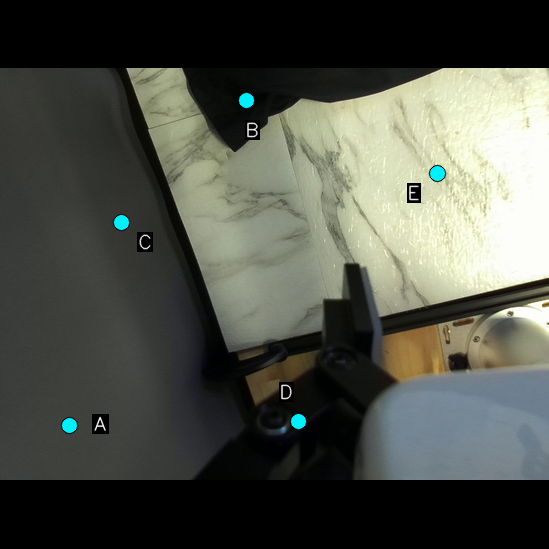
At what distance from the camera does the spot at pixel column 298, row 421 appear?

The distance from the camera to the spot at pixel column 298, row 421 is 9.5 centimetres.

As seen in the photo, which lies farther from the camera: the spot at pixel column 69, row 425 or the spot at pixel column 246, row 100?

Seen from the camera, of the spot at pixel column 69, row 425 and the spot at pixel column 246, row 100 the further one is the spot at pixel column 246, row 100.

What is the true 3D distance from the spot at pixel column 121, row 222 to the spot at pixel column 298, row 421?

From the spot at pixel column 121, row 222 to the spot at pixel column 298, row 421 it is 40.1 centimetres.

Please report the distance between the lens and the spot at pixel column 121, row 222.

The depth of the spot at pixel column 121, row 222 is 45.1 centimetres.

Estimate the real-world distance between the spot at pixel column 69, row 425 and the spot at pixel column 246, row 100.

The 3D distance between the spot at pixel column 69, row 425 and the spot at pixel column 246, row 100 comes to 36.2 centimetres.

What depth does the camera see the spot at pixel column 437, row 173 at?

The distance between the lens and the spot at pixel column 437, row 173 is 49.5 centimetres.

